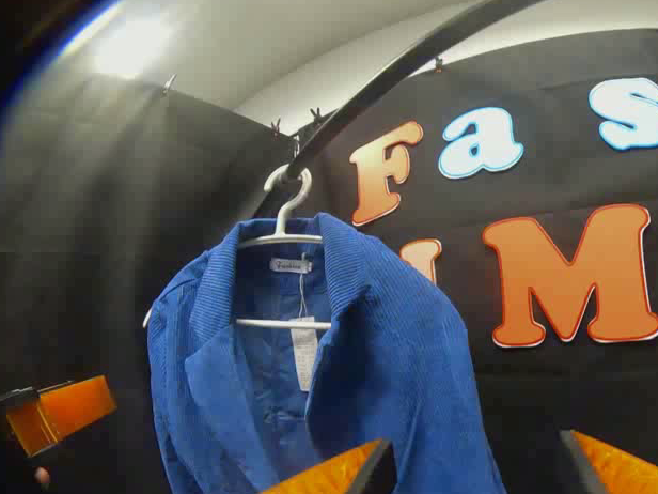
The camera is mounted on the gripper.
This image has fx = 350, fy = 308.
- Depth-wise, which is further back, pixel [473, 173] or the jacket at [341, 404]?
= pixel [473, 173]
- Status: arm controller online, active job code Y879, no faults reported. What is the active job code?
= Y879
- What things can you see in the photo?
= A blue jacket on a white hanger, a dark rail, black cloth backdrops held by clips, large orange and light blue letters, and orange gripper parts.
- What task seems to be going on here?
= The gripper seems to be handling clothes on a rail, perhaps hanging up or taking down a garment.
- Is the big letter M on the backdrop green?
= No, the big letter M is orange.
